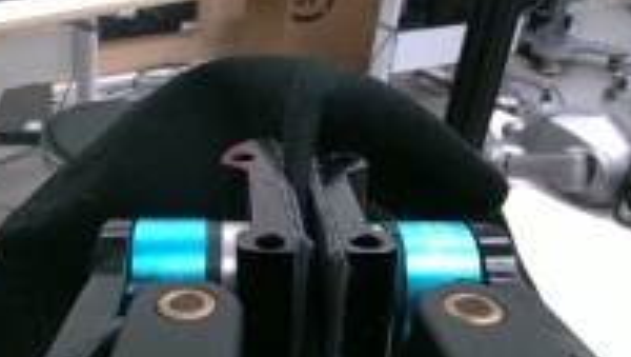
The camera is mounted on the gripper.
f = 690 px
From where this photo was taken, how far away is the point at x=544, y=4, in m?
3.79

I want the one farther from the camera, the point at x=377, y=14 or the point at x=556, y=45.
point at x=556, y=45

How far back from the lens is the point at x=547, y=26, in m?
3.82

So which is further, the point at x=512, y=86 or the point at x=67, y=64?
point at x=512, y=86

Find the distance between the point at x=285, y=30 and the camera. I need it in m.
2.76

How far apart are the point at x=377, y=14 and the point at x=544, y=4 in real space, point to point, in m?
1.23

